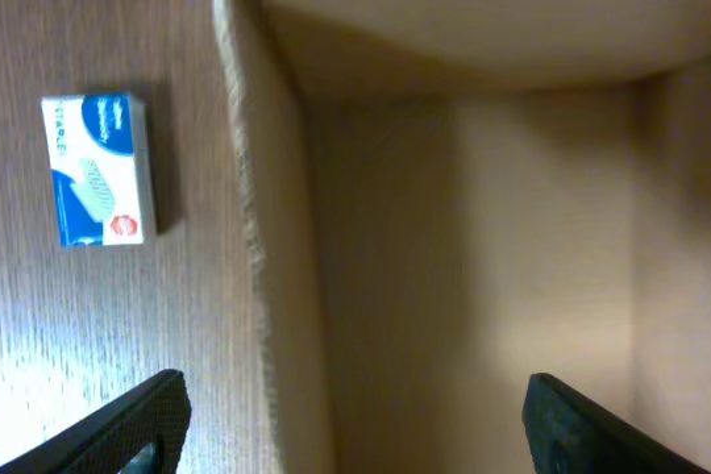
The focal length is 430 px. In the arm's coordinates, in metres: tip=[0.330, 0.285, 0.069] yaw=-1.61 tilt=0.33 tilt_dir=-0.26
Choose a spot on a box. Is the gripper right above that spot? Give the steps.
Box: pixel (94, 123)
Where the gripper would land: (344, 301)
Gap right in the picture ≈ -0.087 m
Gap up in the picture ≈ 0.067 m
Picture right, in the arm's axes = (cos(yaw), sin(yaw)) = (cos(-1.61), sin(-1.61)) = (-0.039, -0.999)
Picture up, in the arm's axes = (-sin(yaw), cos(yaw)) = (0.999, -0.039)
Move = gap right · picture right + gap up · picture up = -0.087 · (-0.039, -0.999) + 0.067 · (0.999, -0.039) = (0.070, 0.084) m
Target = tip + move = (0.330, 0.285) + (0.070, 0.084) = (0.400, 0.369) m
Distance to move = √(0.070² + 0.084²) = 0.109 m
Lined up (within 0.02 m)? 0.109 ≥ 0.02, so no
